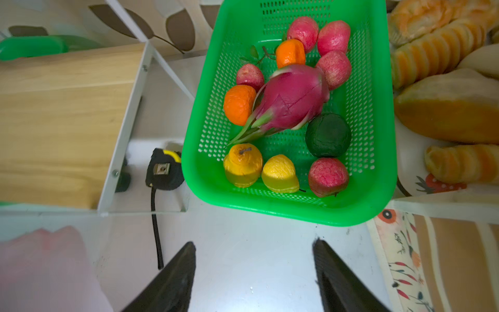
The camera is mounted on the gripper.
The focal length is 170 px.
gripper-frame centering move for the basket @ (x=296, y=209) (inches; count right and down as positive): [2, 2]
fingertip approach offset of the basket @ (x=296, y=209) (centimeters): 9
